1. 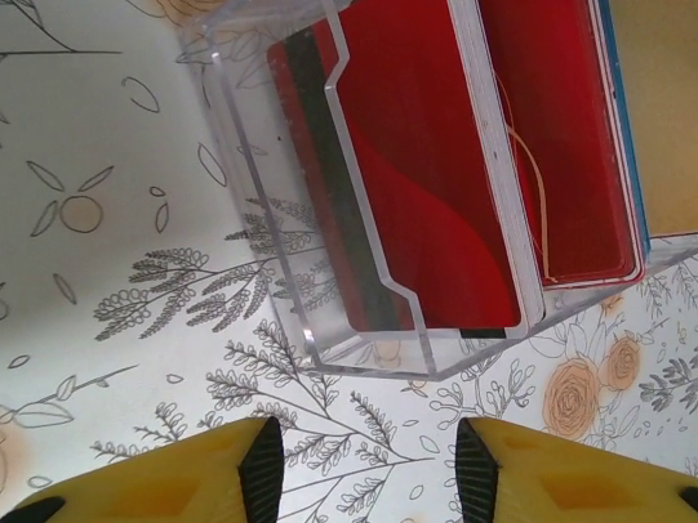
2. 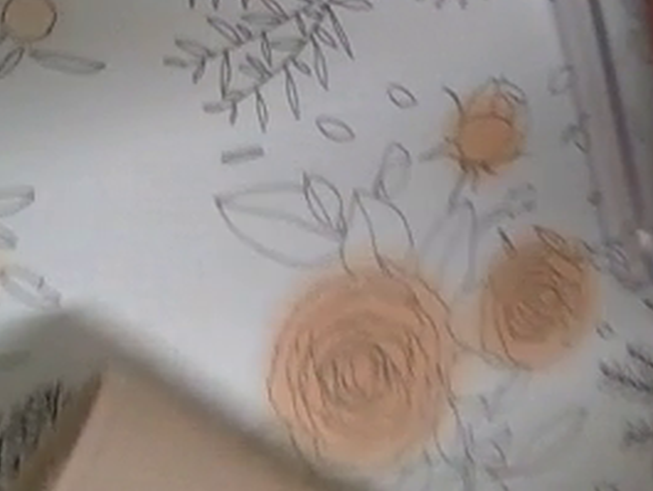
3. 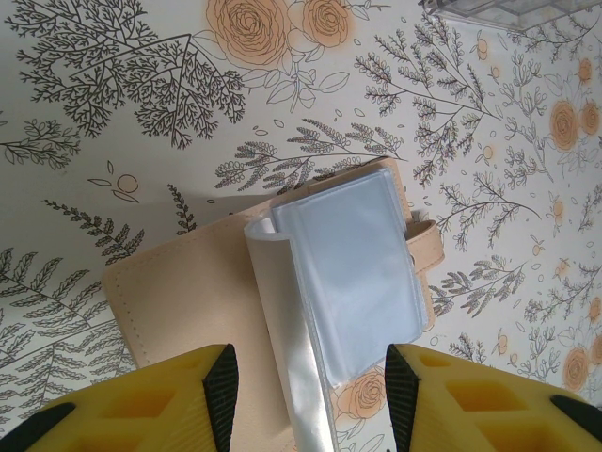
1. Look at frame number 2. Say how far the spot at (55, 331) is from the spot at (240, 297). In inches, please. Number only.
1.3
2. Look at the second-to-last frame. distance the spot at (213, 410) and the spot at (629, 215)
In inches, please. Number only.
4.0
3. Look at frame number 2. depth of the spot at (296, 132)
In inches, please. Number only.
7.1
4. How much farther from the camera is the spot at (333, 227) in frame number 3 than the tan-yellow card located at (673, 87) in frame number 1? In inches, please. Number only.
2.2
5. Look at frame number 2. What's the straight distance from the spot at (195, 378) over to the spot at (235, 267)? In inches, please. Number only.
0.8
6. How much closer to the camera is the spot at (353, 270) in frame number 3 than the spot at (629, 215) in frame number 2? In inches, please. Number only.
1.1
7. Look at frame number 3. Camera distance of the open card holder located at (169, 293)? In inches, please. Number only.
5.1
